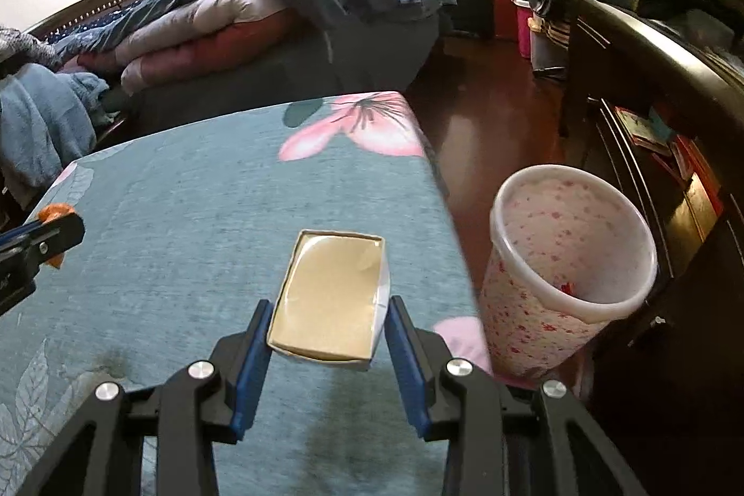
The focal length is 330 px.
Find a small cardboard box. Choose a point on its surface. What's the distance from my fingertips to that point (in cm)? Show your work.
Where the fingertips would meet: pixel (334, 313), depth ~ 12.9 cm
Small cardboard box: pixel (335, 292), depth ~ 11.1 cm
Ahead = object depth - fingertip depth = 11.1 - 12.9 = -1.8 cm
Right of the fingertips ~ 0.0 cm
Down from the fingertips ~ -1.3 cm
Total distance = sqrt(ahead**2 + right**2 + down**2) = sqrt((-1.8)**2 + 0.0**2 + (-1.3)**2) = 2.2 cm
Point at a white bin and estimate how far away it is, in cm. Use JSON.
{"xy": [563, 229], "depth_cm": 40.1}
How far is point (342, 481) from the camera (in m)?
0.11
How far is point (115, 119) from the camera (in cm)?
78.5
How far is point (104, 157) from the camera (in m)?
0.42
